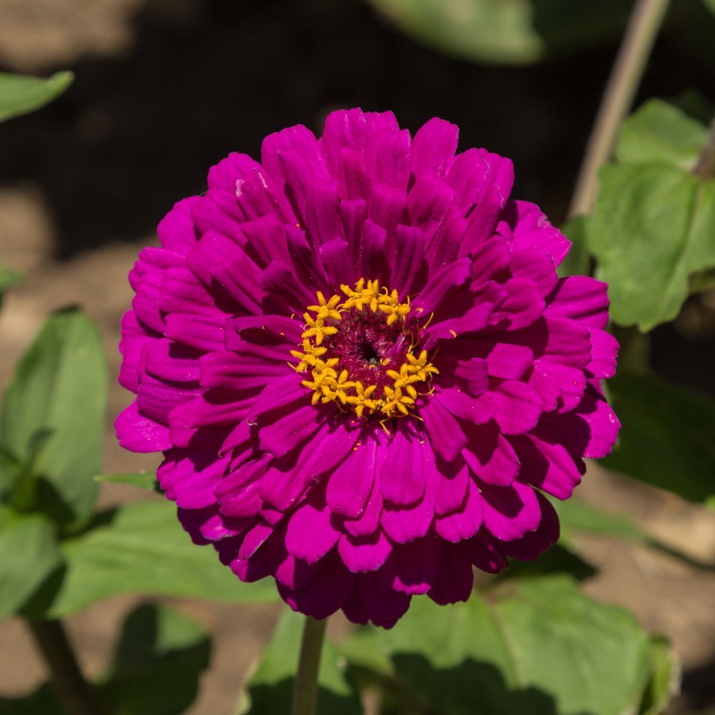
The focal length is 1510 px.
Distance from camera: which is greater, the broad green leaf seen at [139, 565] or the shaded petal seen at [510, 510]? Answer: The broad green leaf
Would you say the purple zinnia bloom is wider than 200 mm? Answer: No
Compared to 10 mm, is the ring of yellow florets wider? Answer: Yes
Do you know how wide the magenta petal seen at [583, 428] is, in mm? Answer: 11 mm
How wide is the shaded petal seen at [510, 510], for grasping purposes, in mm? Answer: 10 mm
